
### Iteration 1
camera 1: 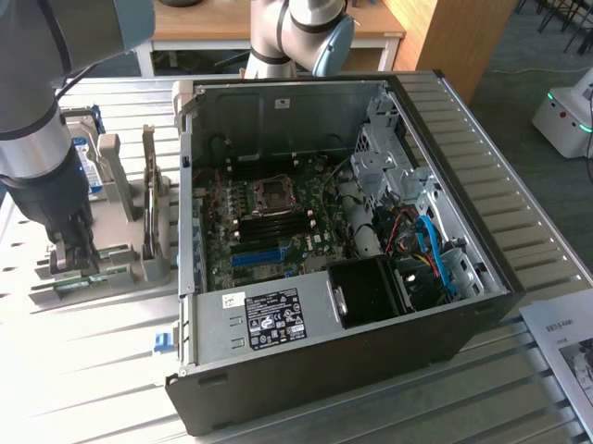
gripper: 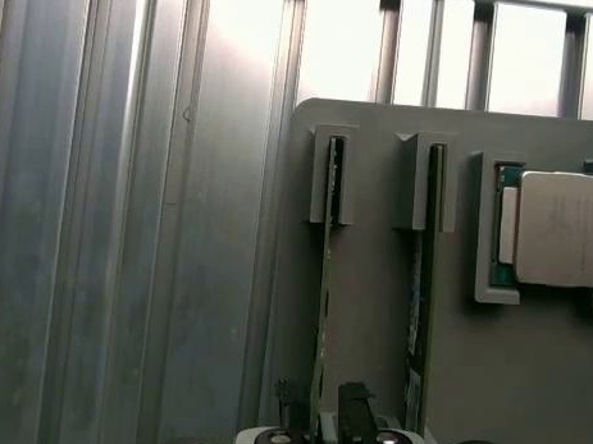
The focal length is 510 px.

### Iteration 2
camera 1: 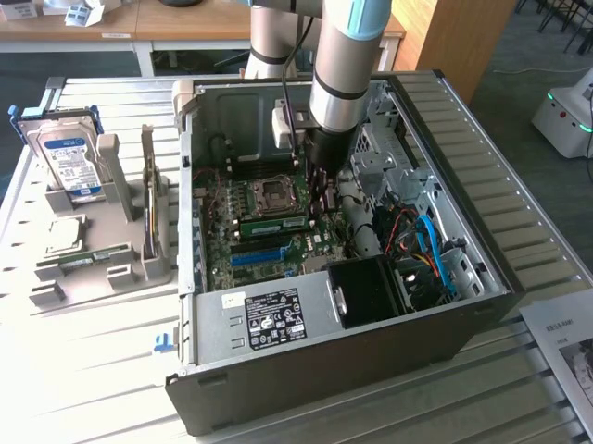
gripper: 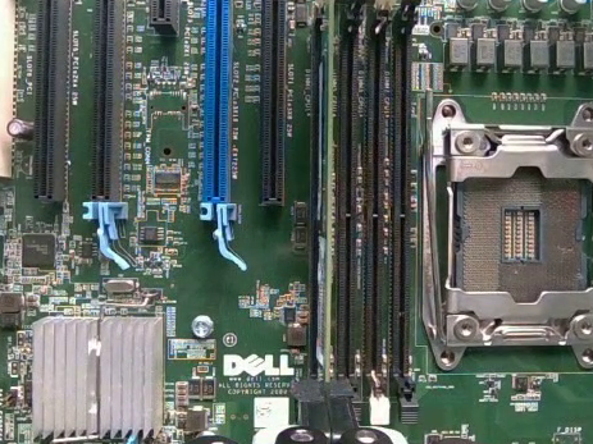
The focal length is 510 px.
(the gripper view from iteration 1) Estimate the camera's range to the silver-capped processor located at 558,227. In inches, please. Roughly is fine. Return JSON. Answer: {"answer_in": 7}
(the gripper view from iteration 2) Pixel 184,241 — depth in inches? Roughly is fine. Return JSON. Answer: {"answer_in": 7}
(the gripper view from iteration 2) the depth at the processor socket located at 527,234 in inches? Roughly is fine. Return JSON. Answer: {"answer_in": 8}
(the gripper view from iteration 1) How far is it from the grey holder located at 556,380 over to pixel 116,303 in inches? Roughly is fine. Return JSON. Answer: {"answer_in": 7}
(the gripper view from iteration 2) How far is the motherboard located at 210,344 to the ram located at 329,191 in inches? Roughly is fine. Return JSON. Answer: {"answer_in": 3}
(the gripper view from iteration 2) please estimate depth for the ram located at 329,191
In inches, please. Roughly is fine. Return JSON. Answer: {"answer_in": 7}
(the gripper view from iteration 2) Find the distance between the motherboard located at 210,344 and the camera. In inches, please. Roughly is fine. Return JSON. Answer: {"answer_in": 8}
